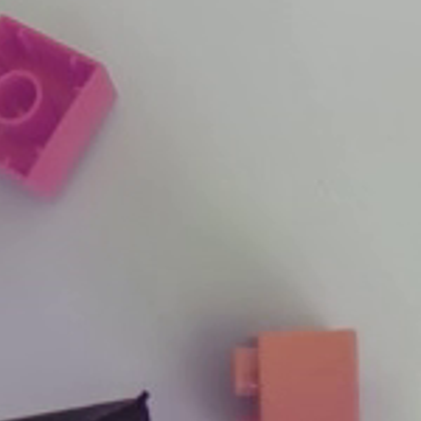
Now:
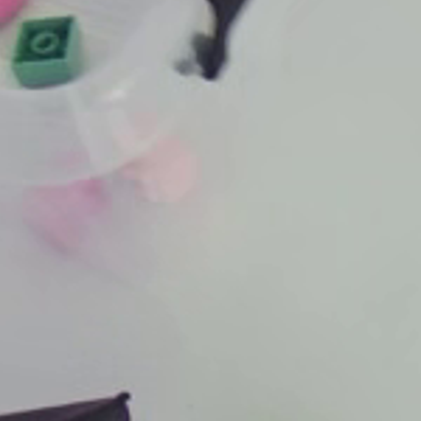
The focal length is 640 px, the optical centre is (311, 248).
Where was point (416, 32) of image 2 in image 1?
out of view
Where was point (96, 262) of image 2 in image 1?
out of view
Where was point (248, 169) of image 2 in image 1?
out of view
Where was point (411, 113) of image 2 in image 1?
out of view
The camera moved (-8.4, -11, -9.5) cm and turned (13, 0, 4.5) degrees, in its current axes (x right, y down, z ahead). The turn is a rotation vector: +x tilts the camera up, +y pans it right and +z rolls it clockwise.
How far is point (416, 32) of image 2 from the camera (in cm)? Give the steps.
In image 1: out of view, so can't triangulate
Estimated depth ≈ 35.1 cm
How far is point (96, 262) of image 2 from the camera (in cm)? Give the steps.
In image 1: out of view, so can't triangulate
Estimated depth ≈ 28.2 cm
